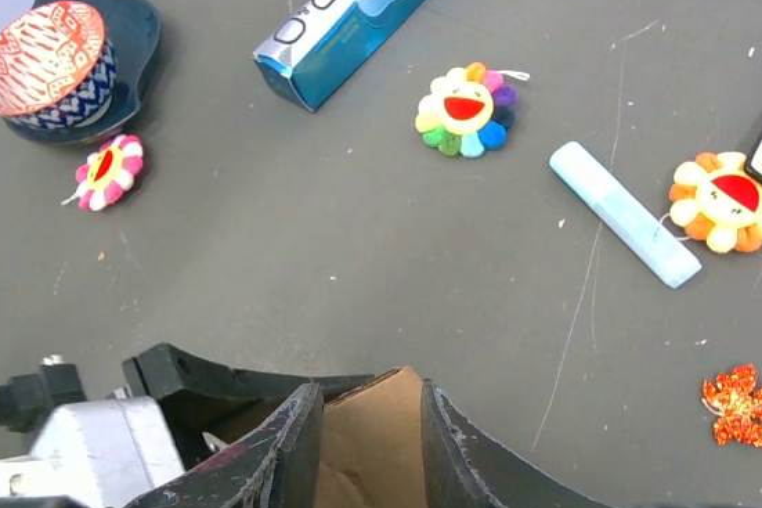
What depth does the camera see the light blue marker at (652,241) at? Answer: about 0.332 m
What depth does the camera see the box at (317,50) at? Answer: about 0.407 m
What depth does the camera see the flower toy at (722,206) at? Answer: about 0.322 m
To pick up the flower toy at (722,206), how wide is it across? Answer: about 0.067 m
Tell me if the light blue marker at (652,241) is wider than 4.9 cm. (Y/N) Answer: N
